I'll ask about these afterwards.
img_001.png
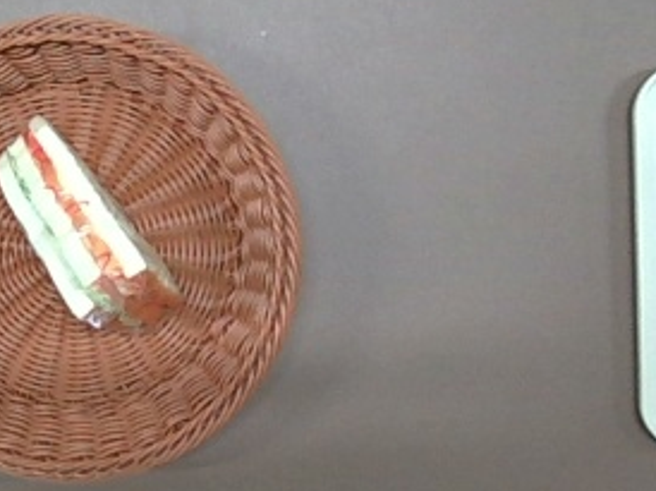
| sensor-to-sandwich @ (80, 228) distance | 51.3 cm. |
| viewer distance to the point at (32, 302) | 60.6 cm. |
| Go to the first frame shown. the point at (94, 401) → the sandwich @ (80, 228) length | 15.4 cm. |
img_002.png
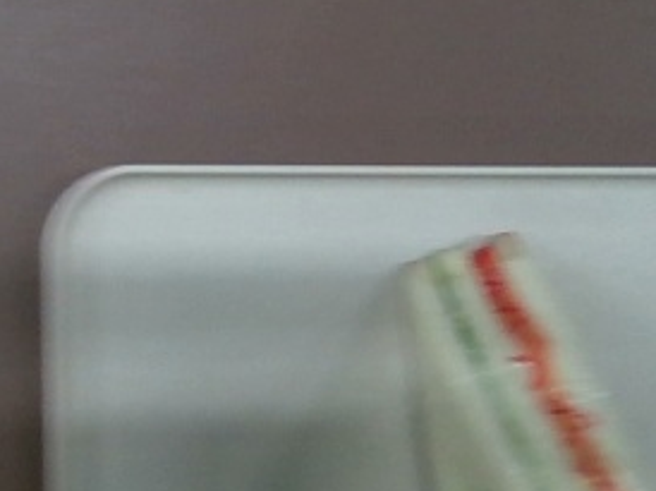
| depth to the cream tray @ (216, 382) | 38.2 cm. |
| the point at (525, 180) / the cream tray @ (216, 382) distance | 15.2 cm. |
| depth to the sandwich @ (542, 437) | 33.7 cm. |
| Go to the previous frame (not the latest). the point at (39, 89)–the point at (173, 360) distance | 20.1 cm. |
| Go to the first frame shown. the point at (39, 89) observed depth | 59.1 cm. |
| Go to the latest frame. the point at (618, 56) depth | 40.5 cm. |
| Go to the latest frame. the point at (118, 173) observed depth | 36.0 cm. |
